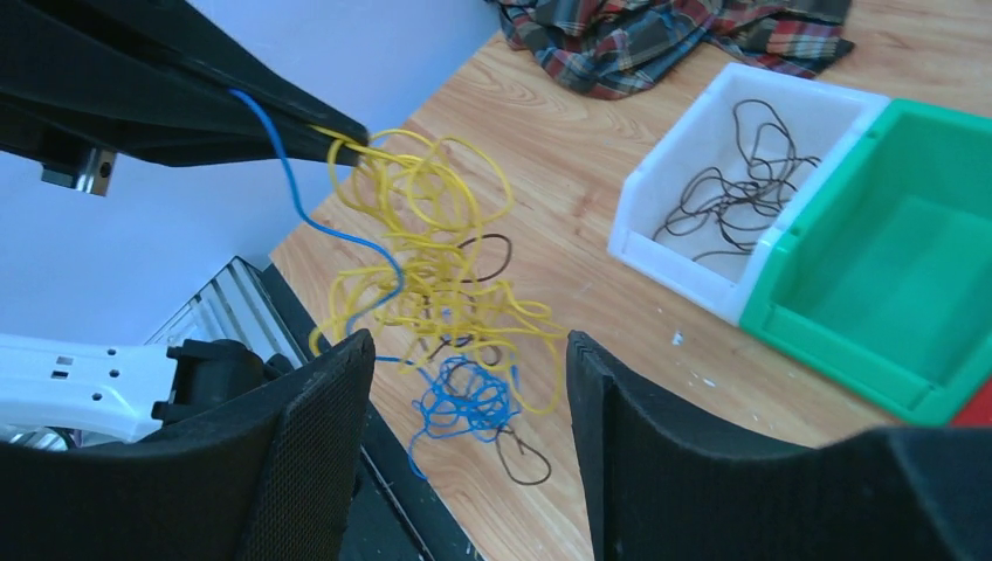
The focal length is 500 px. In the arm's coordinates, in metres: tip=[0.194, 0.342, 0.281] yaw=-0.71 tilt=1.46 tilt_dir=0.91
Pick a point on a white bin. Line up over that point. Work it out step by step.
White bin: pixel (828, 113)
Spot straight below the gripper: (629, 499)
Offset right in the image ≈ 0.194 m
Offset up in the image ≈ 0.239 m
Image right, in the arm's axes = (cos(yaw), sin(yaw)) = (cos(-0.71), sin(-0.71)) = (0.758, -0.652)
Image up, in the arm's axes = (-sin(yaw), cos(yaw)) = (0.652, 0.758)
Move = offset right * image right + offset up * image up = 0.194 * (0.758, -0.652) + 0.239 * (0.652, 0.758) = (0.303, 0.055) m
Target = tip + move = (0.194, 0.342) + (0.303, 0.055) = (0.497, 0.397) m
Distance to move = sqrt(0.303^2 + 0.055^2) = 0.308 m
Lined up already (within 0.02 m)? 0.308 >= 0.02, so no
